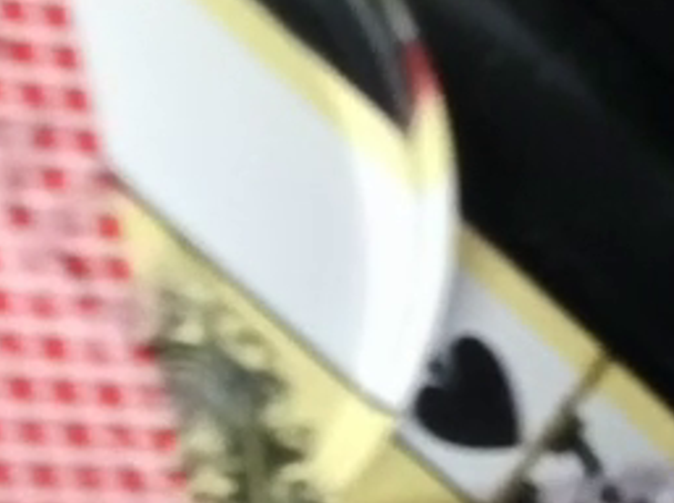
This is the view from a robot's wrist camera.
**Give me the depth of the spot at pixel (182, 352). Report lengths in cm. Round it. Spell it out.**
nine centimetres

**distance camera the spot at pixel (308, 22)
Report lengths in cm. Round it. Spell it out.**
ten centimetres

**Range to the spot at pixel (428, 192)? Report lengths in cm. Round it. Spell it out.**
ten centimetres

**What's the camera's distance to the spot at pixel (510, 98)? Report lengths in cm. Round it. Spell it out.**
ten centimetres

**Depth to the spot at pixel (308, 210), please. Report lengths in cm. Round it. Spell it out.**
ten centimetres

